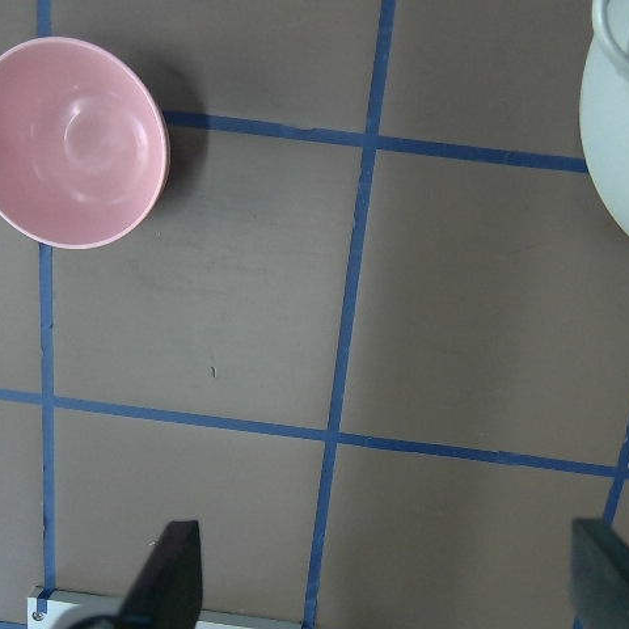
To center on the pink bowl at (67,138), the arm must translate left.
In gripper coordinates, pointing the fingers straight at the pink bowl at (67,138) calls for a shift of 20.5 centimeters left and 15.6 centimeters up.
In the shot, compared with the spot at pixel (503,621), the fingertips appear higher.
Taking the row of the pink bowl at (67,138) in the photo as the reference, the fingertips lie below it.
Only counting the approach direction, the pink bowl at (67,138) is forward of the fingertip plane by 29.3 centimeters.
